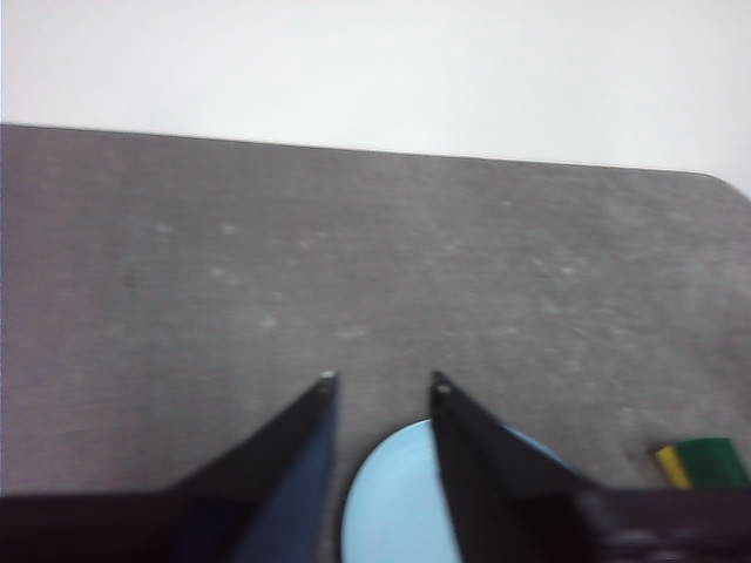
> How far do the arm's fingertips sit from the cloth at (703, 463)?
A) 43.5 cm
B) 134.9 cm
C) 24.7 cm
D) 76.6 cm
A
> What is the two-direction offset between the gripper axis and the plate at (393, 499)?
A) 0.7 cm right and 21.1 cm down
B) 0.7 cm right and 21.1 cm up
A
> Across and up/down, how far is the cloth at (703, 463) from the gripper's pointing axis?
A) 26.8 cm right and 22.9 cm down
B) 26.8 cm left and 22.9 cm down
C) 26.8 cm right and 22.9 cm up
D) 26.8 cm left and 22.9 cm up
A
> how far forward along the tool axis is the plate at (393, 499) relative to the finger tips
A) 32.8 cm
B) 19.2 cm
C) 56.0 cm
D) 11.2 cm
B
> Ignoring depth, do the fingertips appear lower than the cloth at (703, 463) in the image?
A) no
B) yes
A
